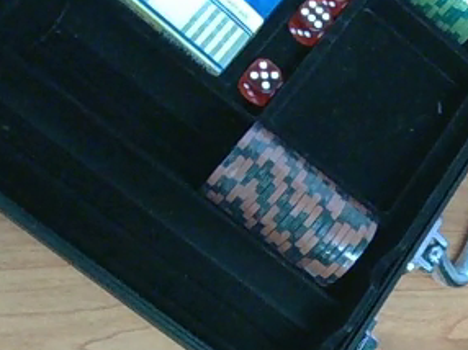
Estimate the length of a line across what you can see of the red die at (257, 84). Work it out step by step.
Real size: about 2.0 cm
Edges: (245, 97), (276, 66)
Size in pixels = sqrt((276 - 245)^2 + (97 - 66)^2) = 44 px
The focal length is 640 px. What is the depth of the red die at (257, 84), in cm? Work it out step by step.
Distance from the camera = focal length * real size / size in pixels = 640 * 2.0 / 44 = 29.1 cm
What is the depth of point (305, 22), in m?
0.30
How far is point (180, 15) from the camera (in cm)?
27.7
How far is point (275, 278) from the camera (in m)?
0.29
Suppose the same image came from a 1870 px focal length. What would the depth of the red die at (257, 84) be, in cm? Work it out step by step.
Distance from the camera = focal length * real size / size in pixels = 1870 * 2.0 / 44 = 85.0 cm
